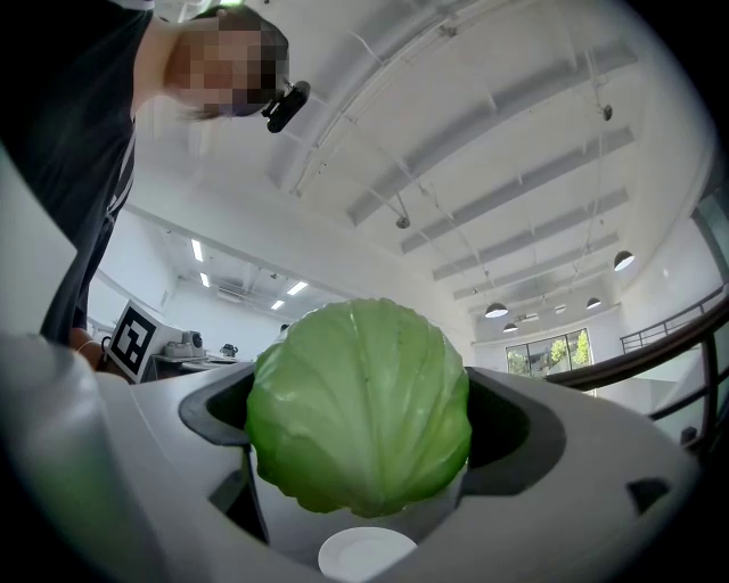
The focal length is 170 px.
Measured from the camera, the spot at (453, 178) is 2.41m away.
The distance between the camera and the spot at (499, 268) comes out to 4.20m.
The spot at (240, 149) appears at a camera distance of 1.77m.
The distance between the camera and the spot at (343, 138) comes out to 1.69m.
